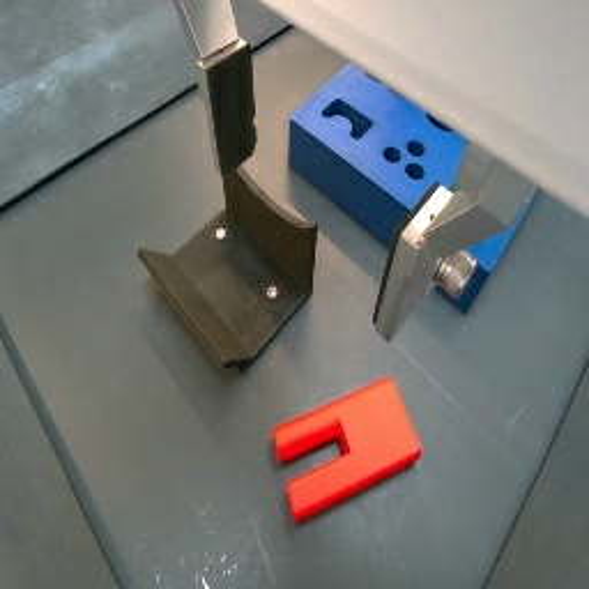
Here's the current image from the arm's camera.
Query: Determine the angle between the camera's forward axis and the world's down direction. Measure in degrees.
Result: 34°.
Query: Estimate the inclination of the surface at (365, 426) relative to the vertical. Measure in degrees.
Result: 90°.
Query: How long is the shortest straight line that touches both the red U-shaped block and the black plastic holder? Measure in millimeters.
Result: 49 millimetres.
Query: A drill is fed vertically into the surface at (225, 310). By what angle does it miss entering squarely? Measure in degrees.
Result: 1°.
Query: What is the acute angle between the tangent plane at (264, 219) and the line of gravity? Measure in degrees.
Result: 1°.
